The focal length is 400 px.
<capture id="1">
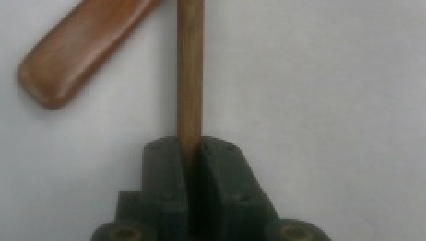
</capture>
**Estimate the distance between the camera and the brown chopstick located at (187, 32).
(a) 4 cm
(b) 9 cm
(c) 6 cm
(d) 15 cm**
b

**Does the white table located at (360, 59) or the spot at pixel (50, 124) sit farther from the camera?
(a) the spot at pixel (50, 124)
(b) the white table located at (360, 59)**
b

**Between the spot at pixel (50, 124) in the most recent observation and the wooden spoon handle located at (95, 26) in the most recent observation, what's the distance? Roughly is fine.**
3 cm

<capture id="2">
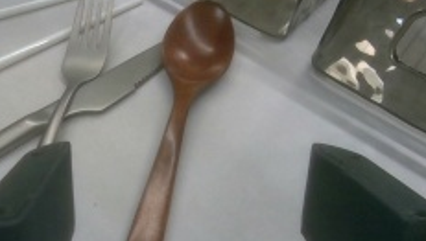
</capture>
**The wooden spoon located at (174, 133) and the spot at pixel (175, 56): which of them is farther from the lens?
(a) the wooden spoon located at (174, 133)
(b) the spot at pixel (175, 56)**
b

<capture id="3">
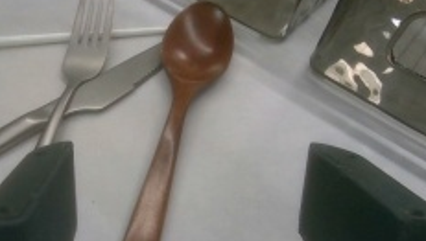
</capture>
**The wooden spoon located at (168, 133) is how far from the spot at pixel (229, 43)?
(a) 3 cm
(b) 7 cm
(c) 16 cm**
b

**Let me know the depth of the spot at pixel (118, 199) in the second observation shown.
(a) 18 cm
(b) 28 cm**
a

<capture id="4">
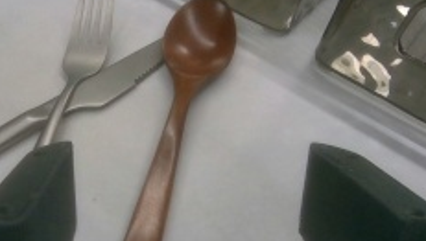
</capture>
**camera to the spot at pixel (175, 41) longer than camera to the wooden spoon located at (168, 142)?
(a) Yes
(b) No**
a

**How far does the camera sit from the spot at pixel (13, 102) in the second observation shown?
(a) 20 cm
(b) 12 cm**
a

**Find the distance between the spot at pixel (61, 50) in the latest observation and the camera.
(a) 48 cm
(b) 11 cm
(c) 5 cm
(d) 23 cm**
d

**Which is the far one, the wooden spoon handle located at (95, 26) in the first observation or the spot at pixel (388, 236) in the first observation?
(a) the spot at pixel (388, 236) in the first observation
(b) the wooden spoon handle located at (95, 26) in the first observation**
a

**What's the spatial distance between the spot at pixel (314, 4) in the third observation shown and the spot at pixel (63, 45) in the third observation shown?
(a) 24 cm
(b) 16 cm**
b

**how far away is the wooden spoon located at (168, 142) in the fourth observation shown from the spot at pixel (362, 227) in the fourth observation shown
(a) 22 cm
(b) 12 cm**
b

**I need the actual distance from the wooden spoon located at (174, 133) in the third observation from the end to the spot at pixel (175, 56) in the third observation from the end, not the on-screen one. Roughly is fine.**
5 cm

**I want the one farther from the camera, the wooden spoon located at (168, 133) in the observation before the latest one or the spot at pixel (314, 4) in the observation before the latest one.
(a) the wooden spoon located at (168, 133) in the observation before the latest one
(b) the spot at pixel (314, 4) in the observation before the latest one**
b

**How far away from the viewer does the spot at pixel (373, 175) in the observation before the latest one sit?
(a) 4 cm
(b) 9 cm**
b

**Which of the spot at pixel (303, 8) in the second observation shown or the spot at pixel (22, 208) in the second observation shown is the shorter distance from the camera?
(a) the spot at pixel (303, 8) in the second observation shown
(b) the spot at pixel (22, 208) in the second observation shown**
b

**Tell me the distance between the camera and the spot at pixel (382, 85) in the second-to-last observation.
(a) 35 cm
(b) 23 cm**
b

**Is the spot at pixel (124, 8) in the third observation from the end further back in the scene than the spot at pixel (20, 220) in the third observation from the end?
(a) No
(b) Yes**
b

